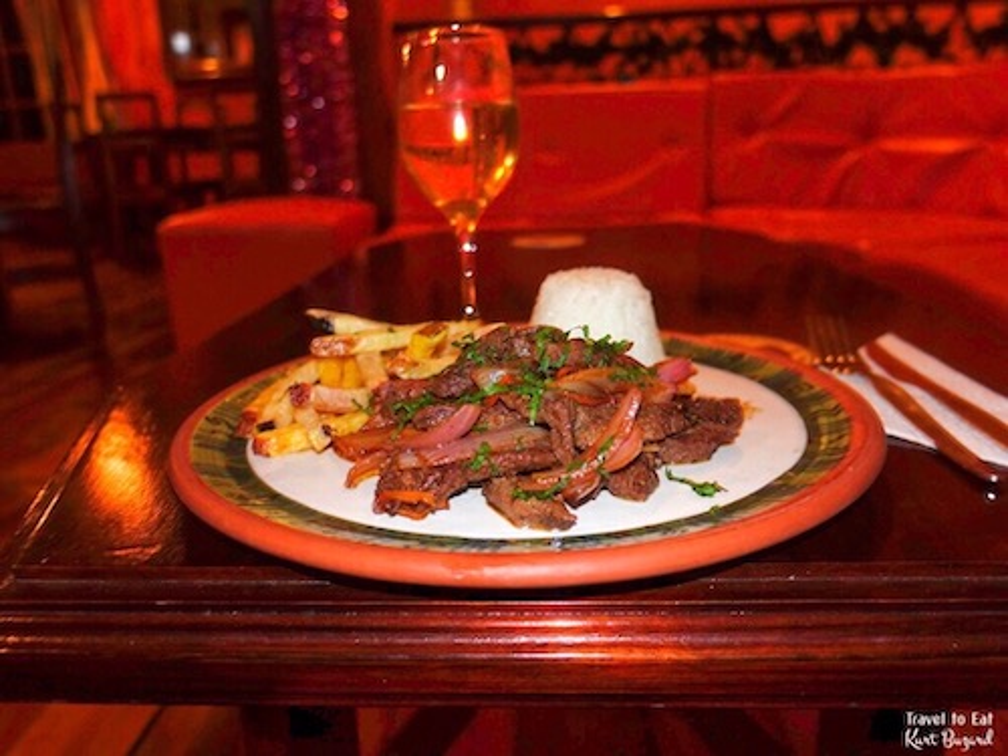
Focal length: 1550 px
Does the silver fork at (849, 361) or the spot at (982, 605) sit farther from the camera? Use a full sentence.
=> Between the silver fork at (849, 361) and the spot at (982, 605), the more distant from the lens is the silver fork at (849, 361).
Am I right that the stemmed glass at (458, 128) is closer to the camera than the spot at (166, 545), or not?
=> Nope.
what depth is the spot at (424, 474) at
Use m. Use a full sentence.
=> The spot at (424, 474) is at a depth of 0.580 m.
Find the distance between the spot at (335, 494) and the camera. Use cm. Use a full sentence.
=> In camera coordinates, the spot at (335, 494) has a depth of 59.4 cm.
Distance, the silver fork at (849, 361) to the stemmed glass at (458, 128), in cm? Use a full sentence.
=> The silver fork at (849, 361) and the stemmed glass at (458, 128) are 24.1 cm apart.
